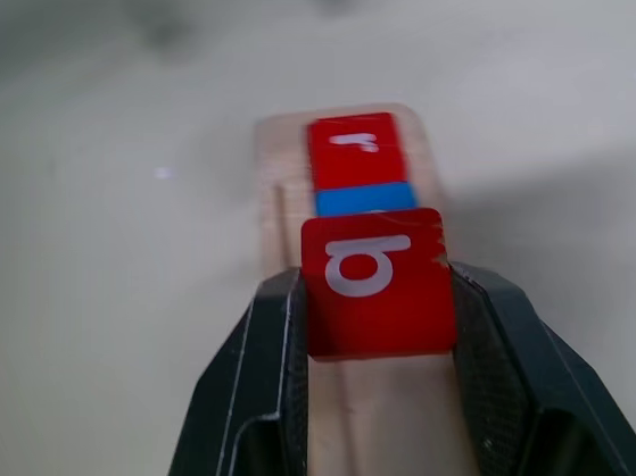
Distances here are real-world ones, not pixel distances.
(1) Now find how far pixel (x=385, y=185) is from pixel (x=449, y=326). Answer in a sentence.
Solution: The 3D distance between pixel (x=449, y=326) and pixel (x=385, y=185) comes to 2.5 in.
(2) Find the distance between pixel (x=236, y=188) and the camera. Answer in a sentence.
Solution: Pixel (x=236, y=188) lies at roughly 6.1 in from the camera.
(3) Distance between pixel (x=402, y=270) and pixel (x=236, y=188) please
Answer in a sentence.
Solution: Measured point to point, pixel (x=402, y=270) and pixel (x=236, y=188) are 3.1 in apart.
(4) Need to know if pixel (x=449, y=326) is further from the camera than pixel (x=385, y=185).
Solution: No.
